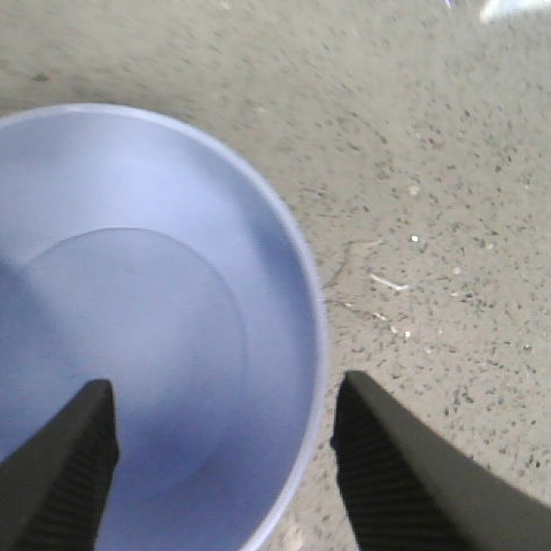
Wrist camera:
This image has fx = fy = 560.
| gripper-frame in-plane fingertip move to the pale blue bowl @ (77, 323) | 2.4 inches to the left; 1.2 inches down. |
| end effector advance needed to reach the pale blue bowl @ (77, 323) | 4.1 inches. |
